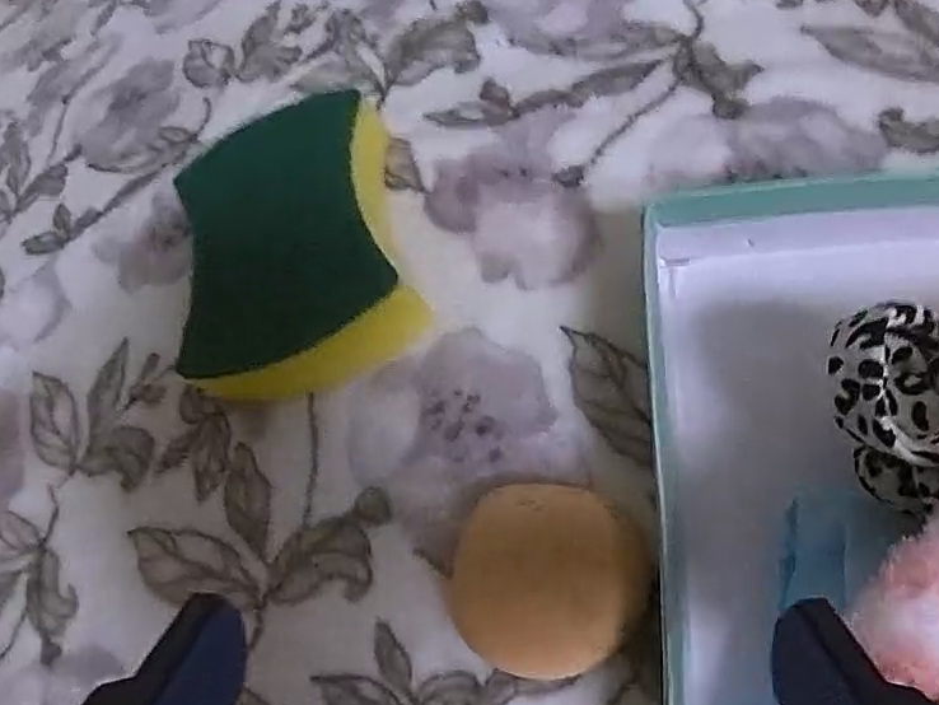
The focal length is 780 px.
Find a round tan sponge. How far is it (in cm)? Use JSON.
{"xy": [547, 591], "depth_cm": 18.3}
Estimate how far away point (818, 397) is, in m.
0.198
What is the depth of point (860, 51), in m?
0.242
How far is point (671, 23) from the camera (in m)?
0.262
